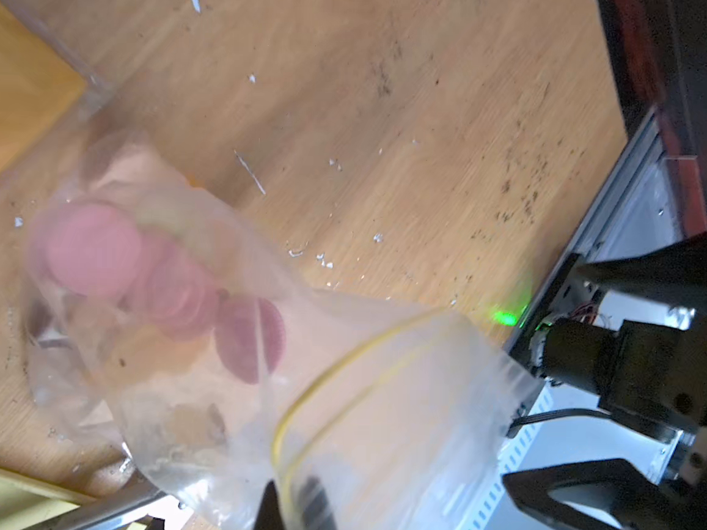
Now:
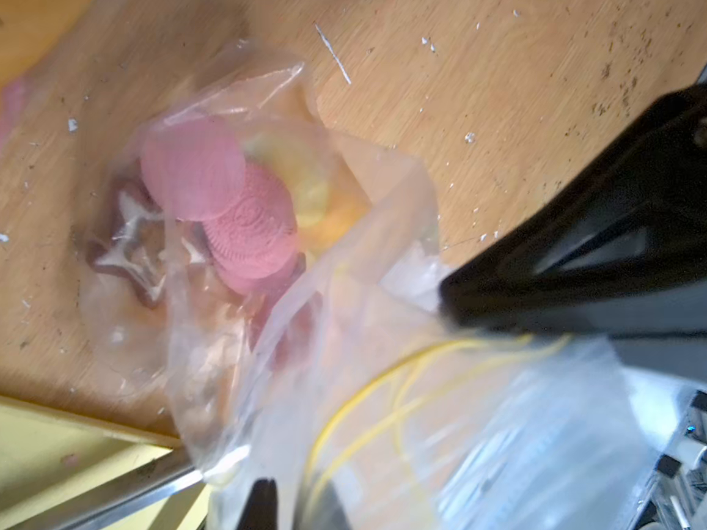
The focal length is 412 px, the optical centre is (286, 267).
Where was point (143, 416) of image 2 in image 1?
[57, 472]
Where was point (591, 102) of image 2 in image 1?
[494, 211]
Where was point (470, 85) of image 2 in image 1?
[376, 197]
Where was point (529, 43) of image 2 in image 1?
[429, 164]
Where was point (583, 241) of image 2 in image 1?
moved
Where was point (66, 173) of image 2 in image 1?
[8, 258]
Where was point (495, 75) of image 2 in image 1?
[398, 189]
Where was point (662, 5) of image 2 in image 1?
[554, 135]
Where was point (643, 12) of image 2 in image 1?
[537, 141]
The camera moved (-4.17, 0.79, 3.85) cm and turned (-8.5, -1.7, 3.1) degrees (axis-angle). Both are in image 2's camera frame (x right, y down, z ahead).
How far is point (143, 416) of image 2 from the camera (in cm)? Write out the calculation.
Match in image 1: (57, 472)
Lens distortion: small, but non-square pixels can throw off triangulation
Depth ≈ 19.9 cm
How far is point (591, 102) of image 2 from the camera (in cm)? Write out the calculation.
Match in image 1: (494, 211)
Lens distortion: small, but non-square pixels can throw off triangulation
Depth ≈ 32.6 cm
